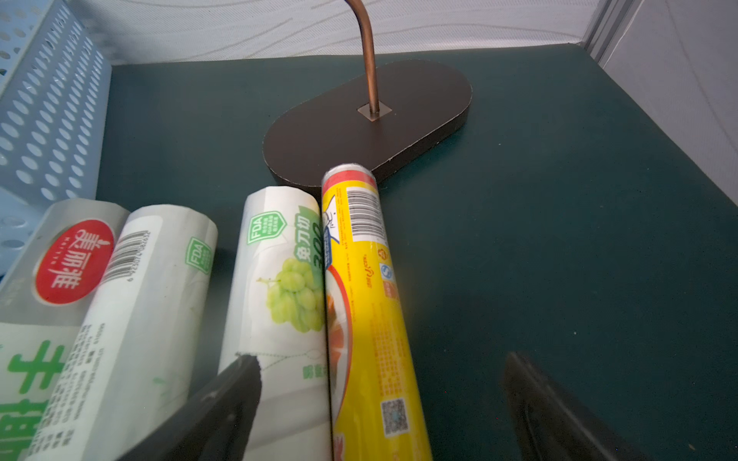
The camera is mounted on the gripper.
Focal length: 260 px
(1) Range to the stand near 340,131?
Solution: 0.252 m.
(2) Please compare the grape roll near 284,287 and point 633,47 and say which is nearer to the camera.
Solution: The grape roll near 284,287.
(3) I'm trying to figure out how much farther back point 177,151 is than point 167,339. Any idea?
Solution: 0.137 m.
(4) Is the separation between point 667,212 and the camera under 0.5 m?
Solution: Yep.
